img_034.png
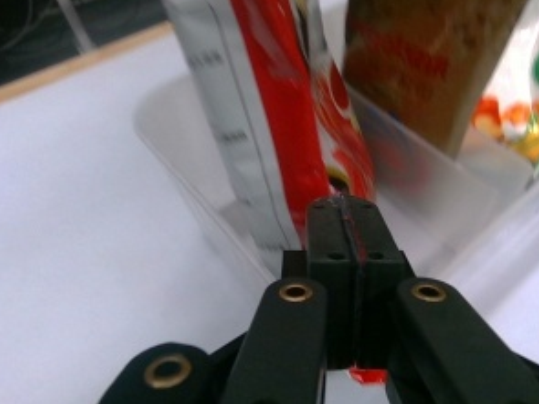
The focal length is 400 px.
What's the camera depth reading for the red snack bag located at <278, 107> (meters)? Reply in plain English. Seen from the camera, the red snack bag located at <278, 107> lies at a depth of 0.114 meters.
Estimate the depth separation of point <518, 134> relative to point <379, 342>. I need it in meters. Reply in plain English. The additional distance from the camera to point <518, 134>, beyond point <379, 342>, is 0.125 meters.
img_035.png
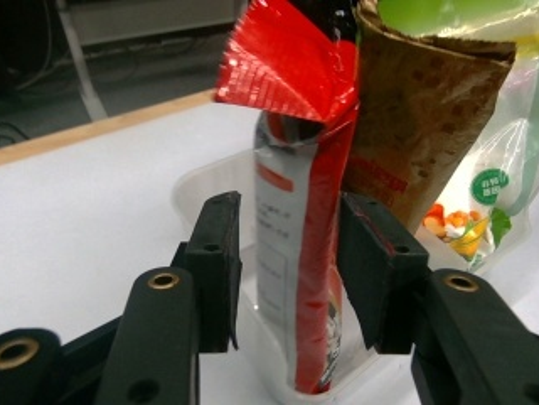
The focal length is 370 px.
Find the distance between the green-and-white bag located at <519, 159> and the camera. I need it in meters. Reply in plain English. Relative to the camera, the green-and-white bag located at <519, 159> sits at a depth of 0.255 meters.
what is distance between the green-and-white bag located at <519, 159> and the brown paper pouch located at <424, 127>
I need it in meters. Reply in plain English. Measured point to point, the green-and-white bag located at <519, 159> and the brown paper pouch located at <424, 127> are 0.111 meters apart.
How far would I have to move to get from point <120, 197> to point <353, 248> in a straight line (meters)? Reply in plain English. Between point <120, 197> and point <353, 248>, the distance is 0.287 meters.
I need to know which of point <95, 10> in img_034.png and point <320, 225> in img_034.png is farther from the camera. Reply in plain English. Given point <95, 10> in img_034.png and point <320, 225> in img_034.png, the farther one from the lens is point <95, 10> in img_034.png.
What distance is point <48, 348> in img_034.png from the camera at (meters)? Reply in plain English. The estimated depth of point <48, 348> in img_034.png from the camera is 0.216 meters.
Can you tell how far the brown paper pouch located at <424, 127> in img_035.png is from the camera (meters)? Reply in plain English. The depth at the brown paper pouch located at <424, 127> in img_035.png is 0.191 meters.
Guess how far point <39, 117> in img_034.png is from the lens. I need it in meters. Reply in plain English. Point <39, 117> in img_034.png is at a depth of 0.331 meters.
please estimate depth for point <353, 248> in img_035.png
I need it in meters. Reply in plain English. The depth at point <353, 248> in img_035.png is 0.095 meters.
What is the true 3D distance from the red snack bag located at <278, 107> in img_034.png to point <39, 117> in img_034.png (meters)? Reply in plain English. Going straight from the red snack bag located at <278, 107> in img_034.png to point <39, 117> in img_034.png covers 0.290 meters.
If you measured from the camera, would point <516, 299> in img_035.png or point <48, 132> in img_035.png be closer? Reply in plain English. Between point <516, 299> in img_035.png and point <48, 132> in img_035.png, the one that comes first in depth is point <516, 299> in img_035.png.
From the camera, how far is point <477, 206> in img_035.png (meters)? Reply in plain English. Point <477, 206> in img_035.png lies at roughly 0.258 meters from the camera.
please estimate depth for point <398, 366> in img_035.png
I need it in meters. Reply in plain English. The camera is separated from point <398, 366> in img_035.png by 0.246 meters.
